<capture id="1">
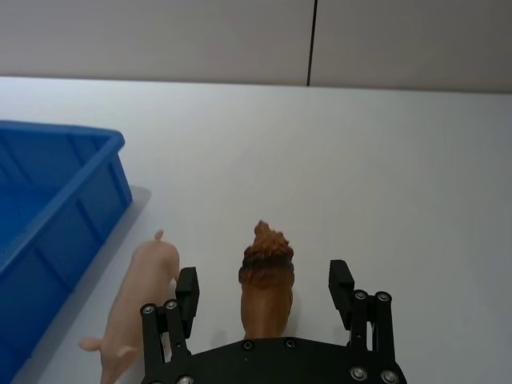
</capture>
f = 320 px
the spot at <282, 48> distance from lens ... 476 mm
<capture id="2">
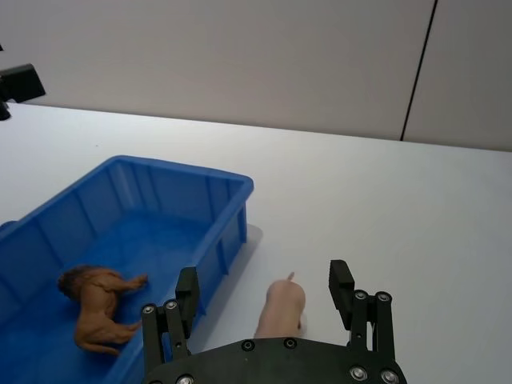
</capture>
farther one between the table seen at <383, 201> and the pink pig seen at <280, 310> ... the table
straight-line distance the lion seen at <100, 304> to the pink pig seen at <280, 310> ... 143 mm
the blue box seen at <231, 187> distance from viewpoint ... 326 mm
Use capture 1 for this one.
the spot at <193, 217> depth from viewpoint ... 299 mm
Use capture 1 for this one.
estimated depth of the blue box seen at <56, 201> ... 215 mm
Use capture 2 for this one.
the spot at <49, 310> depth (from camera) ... 279 mm
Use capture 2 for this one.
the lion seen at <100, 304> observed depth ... 249 mm
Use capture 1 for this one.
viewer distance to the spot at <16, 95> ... 494 mm
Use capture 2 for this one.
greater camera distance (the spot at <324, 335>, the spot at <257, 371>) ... the spot at <324, 335>
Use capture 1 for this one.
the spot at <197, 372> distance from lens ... 102 mm
